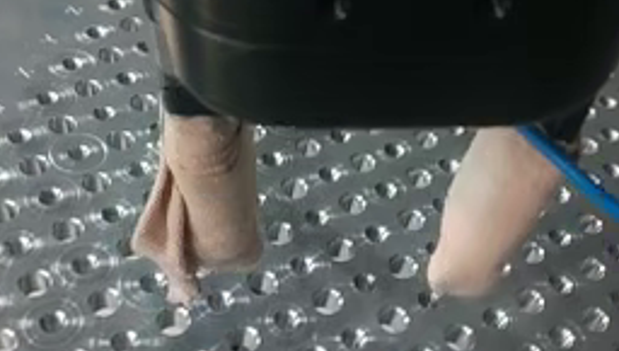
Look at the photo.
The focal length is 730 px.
Prompt: Relative to the camera, is point (390, 340) nearer than point (308, 190)? Answer yes or no.
Response: yes

Prompt: What is the depth value of point (392, 325)?
Response: 21.5 centimeters

Prompt: Is point (298, 320) nearer than 48 centimeters to the camera or not? Answer yes or no.
Response: yes

Prompt: Who's closer to the camera, point (368, 175) or point (313, 318)?
Response: point (313, 318)

